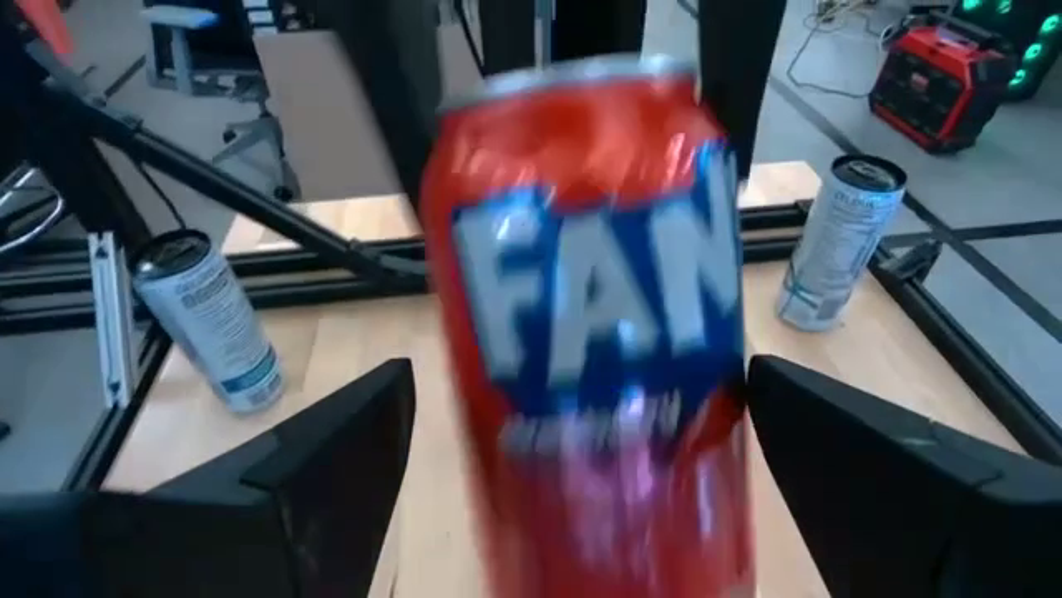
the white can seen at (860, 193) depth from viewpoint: 0.410 meters.
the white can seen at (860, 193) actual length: 0.157 meters.
